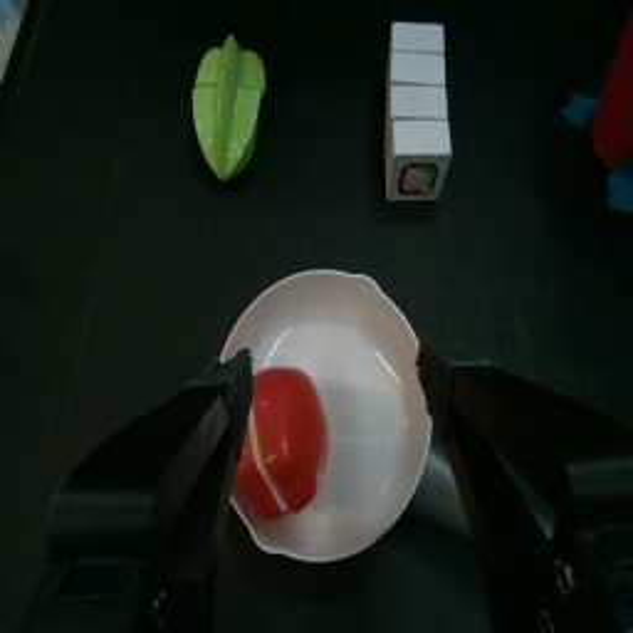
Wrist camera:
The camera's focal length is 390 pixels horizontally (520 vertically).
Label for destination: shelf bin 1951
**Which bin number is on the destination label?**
The destination label says bin 1951.

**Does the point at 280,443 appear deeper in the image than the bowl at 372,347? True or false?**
False

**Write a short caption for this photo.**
A robot gripper hovers over a dark table with a bowl and several toy-like items.

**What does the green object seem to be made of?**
It seems to be made of plastic.

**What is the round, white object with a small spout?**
It is a bowl.

